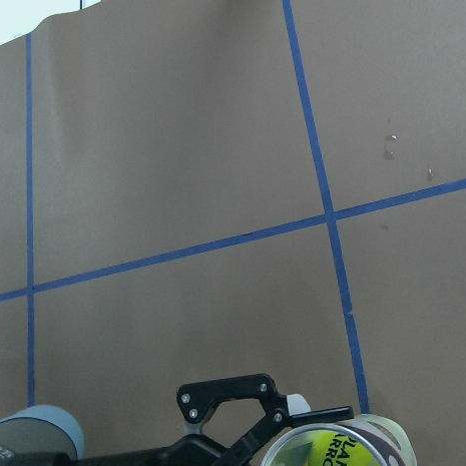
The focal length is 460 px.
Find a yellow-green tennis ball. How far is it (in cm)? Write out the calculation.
Location: (339, 458)
Edge pixels: (309, 455), (372, 455)
Span in the image = 372 − 309 = 63 px
Physical span ≈ 4.5 cm
Distance = focal length × physical span ÷ span in the image = 460 × 4.5 ÷ 63 = 32.9 cm
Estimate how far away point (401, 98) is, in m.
0.517
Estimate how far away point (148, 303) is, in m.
0.550
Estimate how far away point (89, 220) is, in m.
0.600
